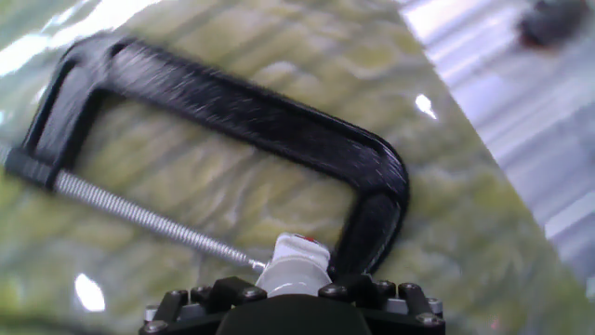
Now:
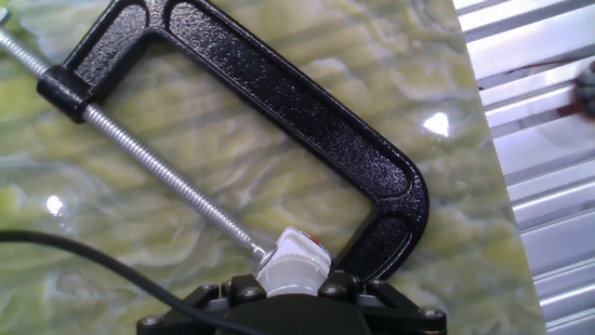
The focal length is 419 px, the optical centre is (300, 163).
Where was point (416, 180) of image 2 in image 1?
[389, 153]
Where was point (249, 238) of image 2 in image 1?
[245, 256]
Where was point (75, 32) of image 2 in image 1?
[28, 109]
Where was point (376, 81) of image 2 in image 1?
[324, 71]
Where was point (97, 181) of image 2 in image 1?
[87, 245]
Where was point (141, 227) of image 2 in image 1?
[142, 276]
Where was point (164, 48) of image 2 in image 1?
[115, 99]
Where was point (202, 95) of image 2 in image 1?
[163, 132]
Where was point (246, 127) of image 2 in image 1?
[214, 151]
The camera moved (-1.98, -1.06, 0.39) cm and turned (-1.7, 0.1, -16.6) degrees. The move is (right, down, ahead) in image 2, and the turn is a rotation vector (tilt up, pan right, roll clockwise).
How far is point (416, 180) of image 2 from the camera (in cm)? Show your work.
In image 1: (389, 153)
Lens distortion: small
Without the rotation = (389, 153) rotated by (1.7, -0.1, 16.6) degrees = (389, 166)
Parallax in x = 389 - 416 = -27 px
Pixels from centre = 389 - 300 = 89 px
Depth = (focal length * move right - pixels from centre * move ahead) / parallax = (419 * (-1.98) - 89 * 0.39) / (-27) = (-829.62 - 34.71) / (-27) = -864.33 / (-27) = 32.0 cm
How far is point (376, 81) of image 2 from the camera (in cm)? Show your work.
In image 1: (324, 71)
Lens distortion: small
Without the rotation = (324, 71) rotated by (1.7, -0.1, 16.6) degrees = (351, 69)
Parallax in x = 351 - 376 = -25 px
Pixels from centre = 351 - 300 = 51 px
Depth = (focal length * move right - pixels from centre * move ahead) / parallax = (419 * (-1.98) - 51 * 0.39) / (-25) = (-829.62 - 19.89) / (-25) = -849.51 / (-25) = 34.0 cm
